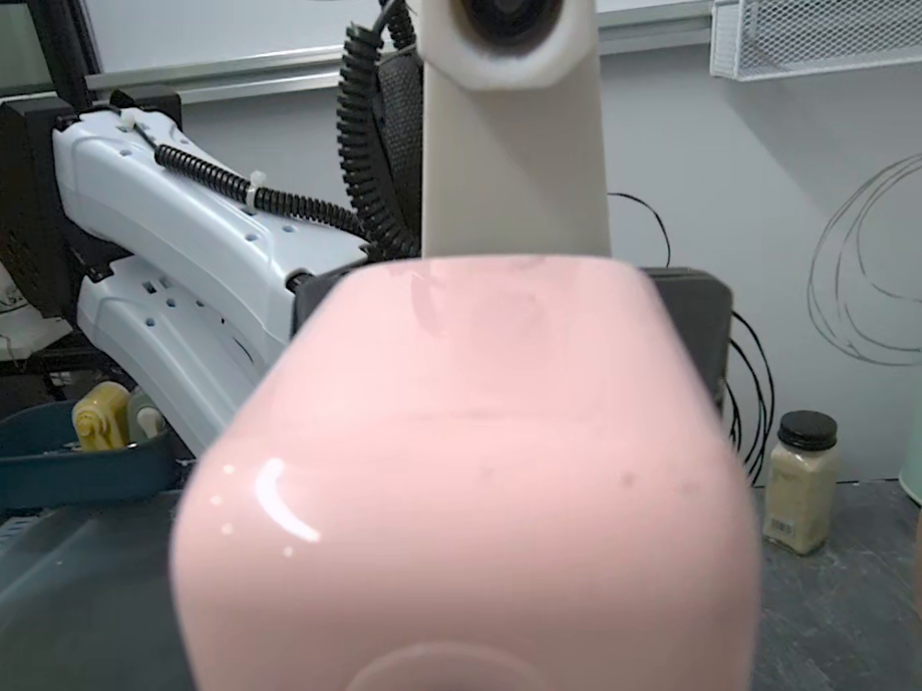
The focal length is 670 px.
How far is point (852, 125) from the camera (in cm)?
59.0
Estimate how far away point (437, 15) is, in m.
0.130
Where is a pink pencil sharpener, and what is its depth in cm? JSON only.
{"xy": [468, 540], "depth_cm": 5.2}
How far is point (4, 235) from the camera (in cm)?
38.9
